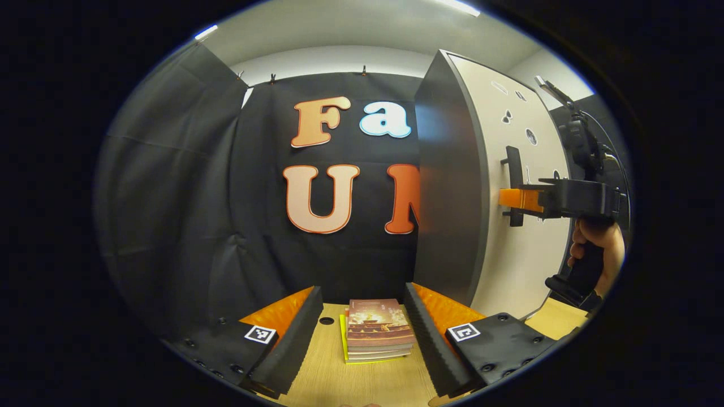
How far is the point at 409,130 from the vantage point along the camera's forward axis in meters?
0.730

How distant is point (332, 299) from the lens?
0.698 m

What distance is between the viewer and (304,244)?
69.8 centimetres

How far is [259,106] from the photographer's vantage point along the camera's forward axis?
68.1cm

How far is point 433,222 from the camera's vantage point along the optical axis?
0.467 meters

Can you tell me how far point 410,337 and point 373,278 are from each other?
36.6 centimetres

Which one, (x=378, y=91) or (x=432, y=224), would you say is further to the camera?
(x=378, y=91)

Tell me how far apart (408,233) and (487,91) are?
23.78 inches

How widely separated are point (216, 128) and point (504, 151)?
98.6cm

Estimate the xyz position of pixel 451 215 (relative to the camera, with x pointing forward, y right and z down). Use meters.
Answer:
(0.366, 0.203, 0.023)

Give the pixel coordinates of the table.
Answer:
(362, 384)

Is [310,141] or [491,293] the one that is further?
[310,141]

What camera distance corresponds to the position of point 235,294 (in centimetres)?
53.8

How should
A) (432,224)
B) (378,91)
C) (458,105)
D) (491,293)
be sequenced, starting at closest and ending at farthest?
(491,293), (458,105), (432,224), (378,91)

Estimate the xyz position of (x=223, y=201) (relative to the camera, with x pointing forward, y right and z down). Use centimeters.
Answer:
(59.8, -56.7, -2.1)

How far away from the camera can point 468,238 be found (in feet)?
0.960

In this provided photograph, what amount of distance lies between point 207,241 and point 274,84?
37.56 inches

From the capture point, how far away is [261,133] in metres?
0.686
